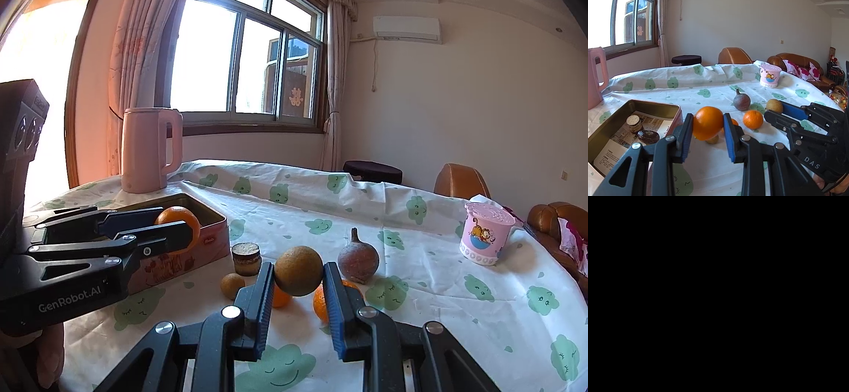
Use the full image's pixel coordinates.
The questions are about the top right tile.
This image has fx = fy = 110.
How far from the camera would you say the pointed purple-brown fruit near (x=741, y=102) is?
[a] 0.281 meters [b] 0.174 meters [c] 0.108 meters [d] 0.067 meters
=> [a]
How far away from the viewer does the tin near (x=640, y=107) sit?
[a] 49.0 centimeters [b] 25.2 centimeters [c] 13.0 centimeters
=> [b]
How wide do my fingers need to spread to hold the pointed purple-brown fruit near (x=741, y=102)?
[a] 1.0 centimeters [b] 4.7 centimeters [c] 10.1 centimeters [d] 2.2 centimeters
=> [b]
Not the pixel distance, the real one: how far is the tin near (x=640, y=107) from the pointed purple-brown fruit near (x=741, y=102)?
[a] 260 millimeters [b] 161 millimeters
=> [a]
